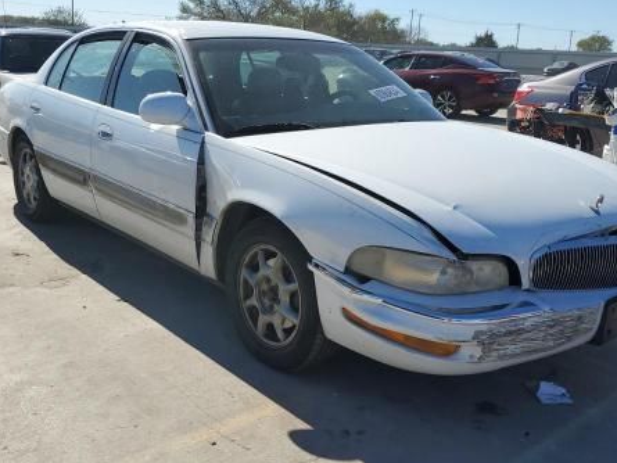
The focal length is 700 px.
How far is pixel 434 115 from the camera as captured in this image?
439cm

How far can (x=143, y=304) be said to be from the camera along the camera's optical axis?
420cm

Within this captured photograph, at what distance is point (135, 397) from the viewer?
316 cm

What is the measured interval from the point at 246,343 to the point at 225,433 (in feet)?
2.26

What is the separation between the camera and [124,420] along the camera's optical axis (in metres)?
2.97

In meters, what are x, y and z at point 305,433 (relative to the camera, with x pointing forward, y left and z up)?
(2.92, 0.01, -0.83)

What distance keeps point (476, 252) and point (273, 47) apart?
2102 mm

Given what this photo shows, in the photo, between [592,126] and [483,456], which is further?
[592,126]

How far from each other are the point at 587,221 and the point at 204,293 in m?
2.33

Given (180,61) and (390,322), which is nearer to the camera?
(390,322)

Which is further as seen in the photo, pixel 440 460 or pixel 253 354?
pixel 253 354

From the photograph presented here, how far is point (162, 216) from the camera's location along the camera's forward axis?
12.8 ft

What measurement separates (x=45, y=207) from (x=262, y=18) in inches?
2137

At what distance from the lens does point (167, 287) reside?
4.47 m

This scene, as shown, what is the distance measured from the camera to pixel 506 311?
2.68m

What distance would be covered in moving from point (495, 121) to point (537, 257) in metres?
13.2

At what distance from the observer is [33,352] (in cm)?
354

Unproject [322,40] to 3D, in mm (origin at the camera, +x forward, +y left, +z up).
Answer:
(4609, -91, 1253)

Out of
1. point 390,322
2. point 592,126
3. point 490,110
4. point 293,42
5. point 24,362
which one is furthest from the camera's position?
point 490,110

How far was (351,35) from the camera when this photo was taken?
6049 cm

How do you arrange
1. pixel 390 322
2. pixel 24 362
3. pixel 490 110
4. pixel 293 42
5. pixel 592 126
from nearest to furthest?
pixel 390 322 → pixel 24 362 → pixel 293 42 → pixel 592 126 → pixel 490 110

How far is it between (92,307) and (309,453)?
1914 millimetres

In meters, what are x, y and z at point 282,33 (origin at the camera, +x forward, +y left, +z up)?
(4.49, 0.17, 1.27)
